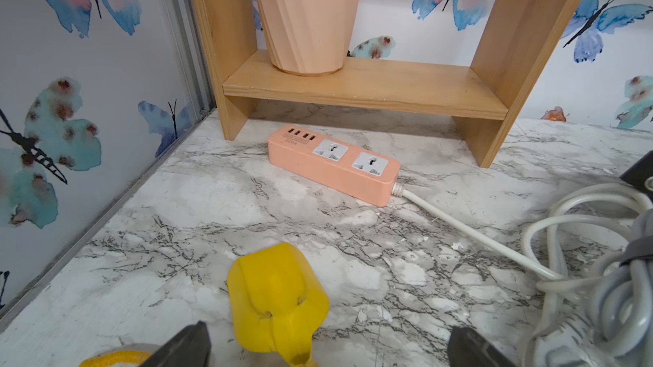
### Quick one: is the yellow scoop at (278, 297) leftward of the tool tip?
Yep.

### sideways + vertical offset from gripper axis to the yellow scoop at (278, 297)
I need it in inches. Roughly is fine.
Left by 1 inch, down by 2 inches.

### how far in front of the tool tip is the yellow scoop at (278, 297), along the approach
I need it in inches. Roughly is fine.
Approx. 3 inches.

